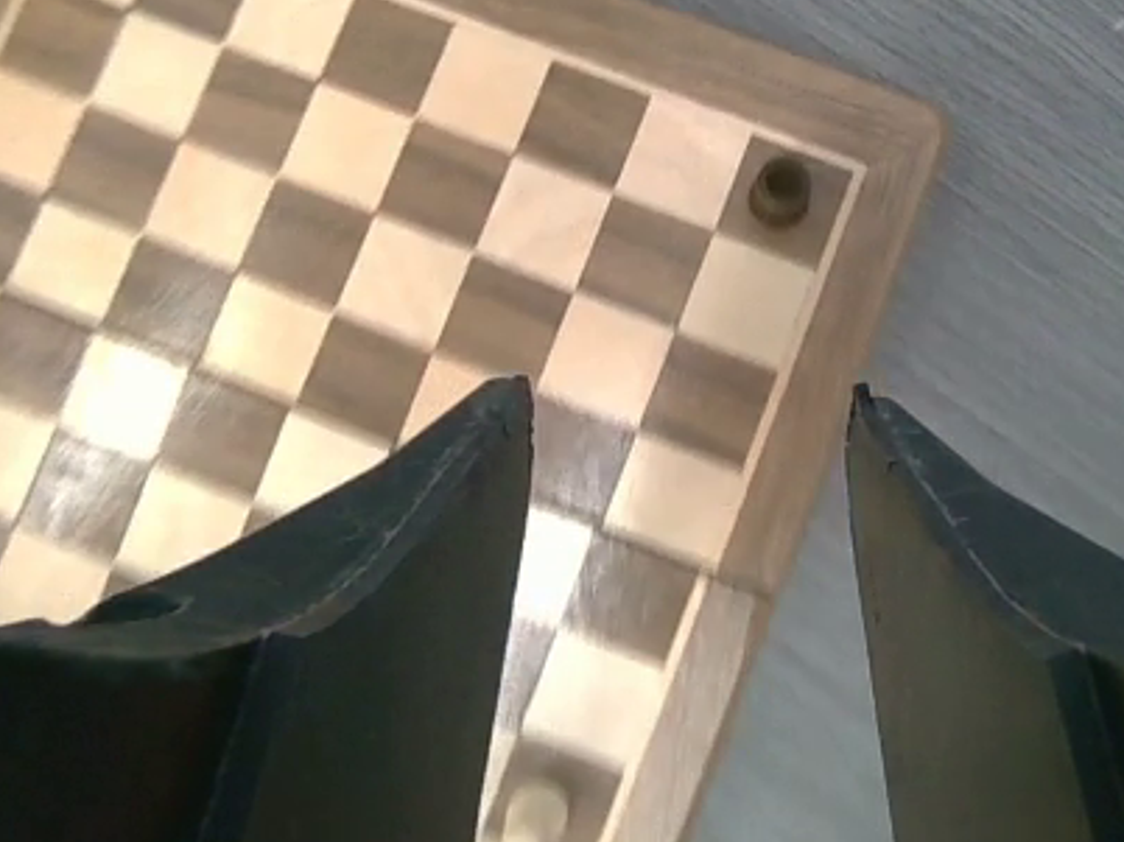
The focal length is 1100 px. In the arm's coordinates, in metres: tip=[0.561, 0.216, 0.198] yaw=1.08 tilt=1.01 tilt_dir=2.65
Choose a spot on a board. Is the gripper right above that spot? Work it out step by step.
Board: at (258, 166)
Going straight down, the gripper lands at: (699, 417)
Gap right in the picture ≈ -0.126 m
Gap up in the picture ≈ 0.070 m
Picture right, in the arm's axes = (cos(yaw), sin(yaw)) = (cos(1.08), sin(1.08)) = (0.471, 0.882)
Picture up, in the arm's axes = (-sin(yaw), cos(yaw)) = (-0.882, 0.471)
Move = gap right * picture right + gap up * picture up = -0.126 * (0.471, 0.882) + 0.070 * (-0.882, 0.471) = (-0.121, -0.078) m
Target = tip + move = (0.561, 0.216) + (-0.121, -0.078) = (0.440, 0.138) m
Distance to move = sqrt((-0.121)^2 + (-0.078)^2) = 0.144 m
Lined up (within 0.02 m)? 0.144 >= 0.02, so no
